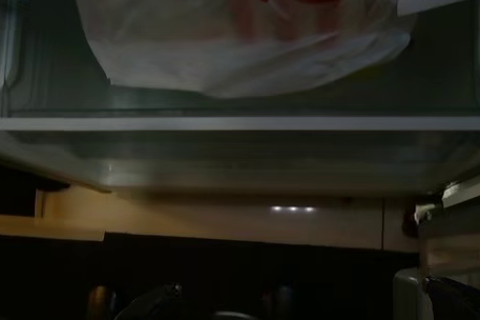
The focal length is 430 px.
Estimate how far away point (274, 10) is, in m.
0.268
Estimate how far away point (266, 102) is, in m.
0.332
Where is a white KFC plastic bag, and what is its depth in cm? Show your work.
Location: (210, 28)
Endpoints: (84, 30), (410, 30)
Size in the image = 410 - 84 = 326 px
Real size ≈ 23.0 cm
Depth = focal length · real size / size in the image = 430 · 23.0 / 326 = 30.3 cm
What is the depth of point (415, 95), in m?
0.323
